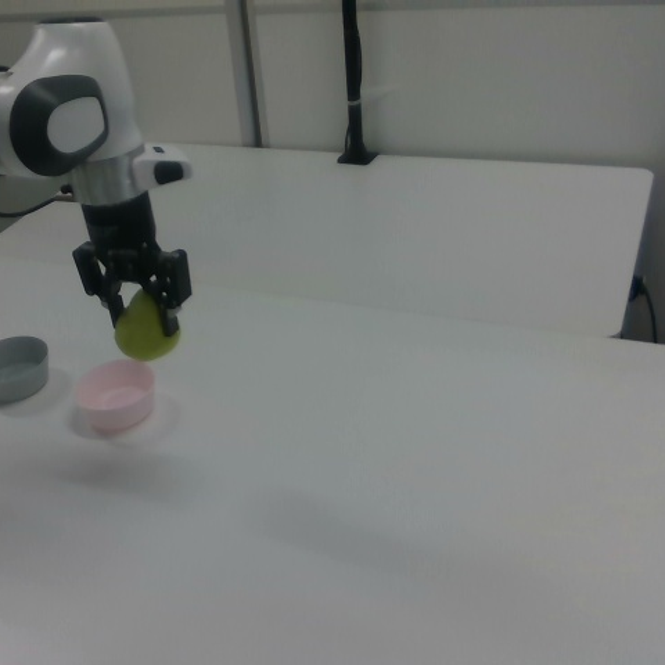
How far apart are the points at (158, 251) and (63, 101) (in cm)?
21.8
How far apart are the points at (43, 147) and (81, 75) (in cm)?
8.6
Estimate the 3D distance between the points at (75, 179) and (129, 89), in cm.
10.7
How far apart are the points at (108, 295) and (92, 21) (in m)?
0.31
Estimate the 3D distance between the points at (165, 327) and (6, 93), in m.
0.32
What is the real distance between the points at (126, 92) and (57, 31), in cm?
8.9
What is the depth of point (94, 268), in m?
0.98
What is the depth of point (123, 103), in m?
0.84
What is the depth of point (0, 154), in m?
0.77
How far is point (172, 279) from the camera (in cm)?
91.8
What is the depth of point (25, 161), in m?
0.76
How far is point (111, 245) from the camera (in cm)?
90.1
